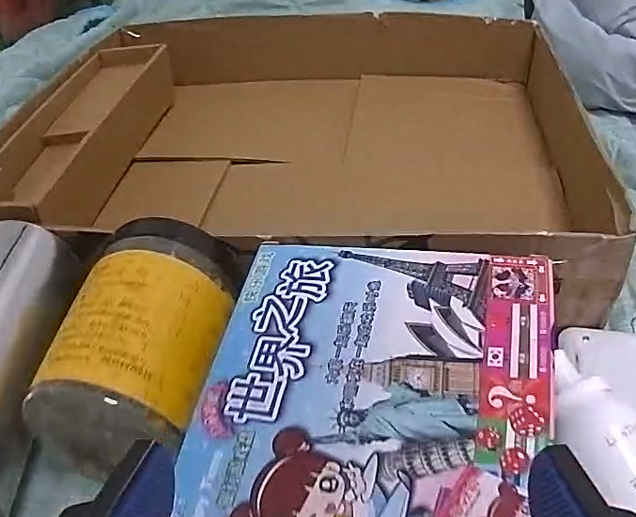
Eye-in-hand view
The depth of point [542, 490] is 9.5 cm.
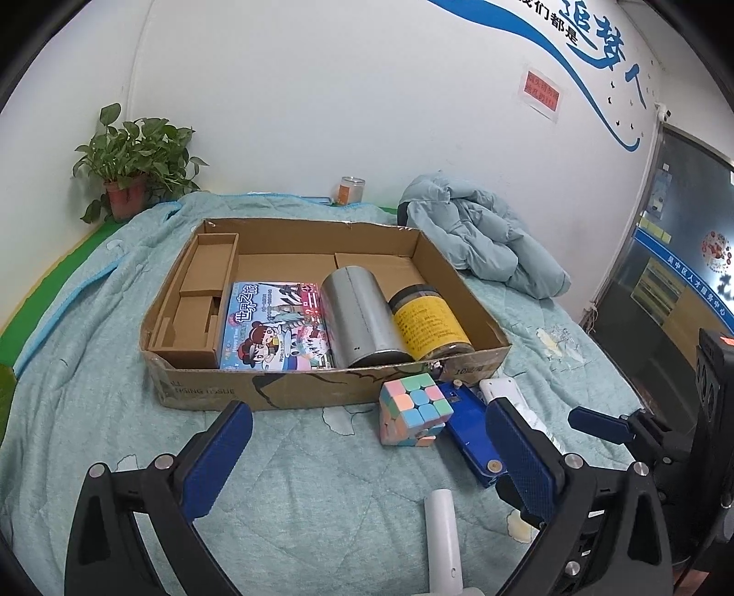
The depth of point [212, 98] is 65.9 cm.
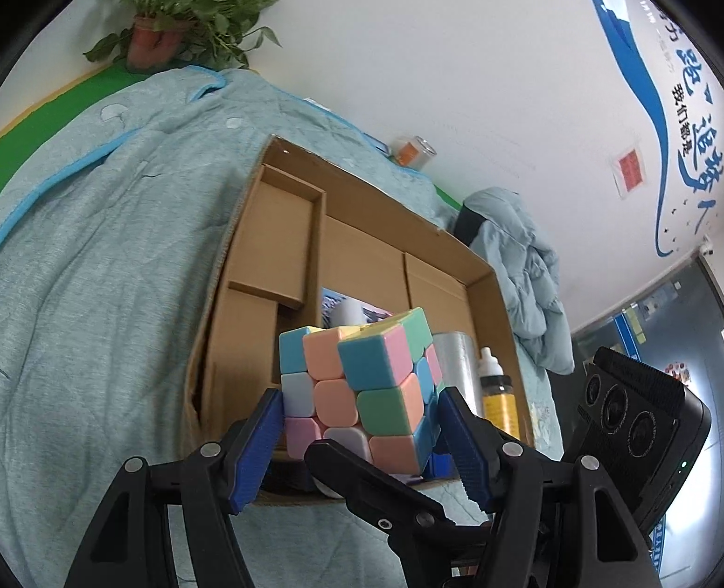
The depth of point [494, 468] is 6.2 cm.
